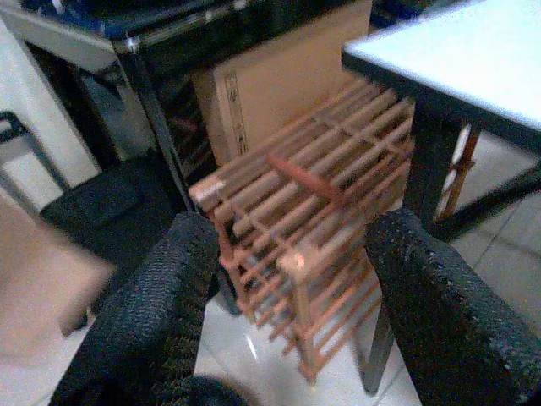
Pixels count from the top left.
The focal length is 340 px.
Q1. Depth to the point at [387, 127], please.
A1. 64.0 cm from the camera.

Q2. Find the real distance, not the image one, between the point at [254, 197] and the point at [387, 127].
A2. 30.0 cm

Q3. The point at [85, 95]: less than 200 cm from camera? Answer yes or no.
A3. yes

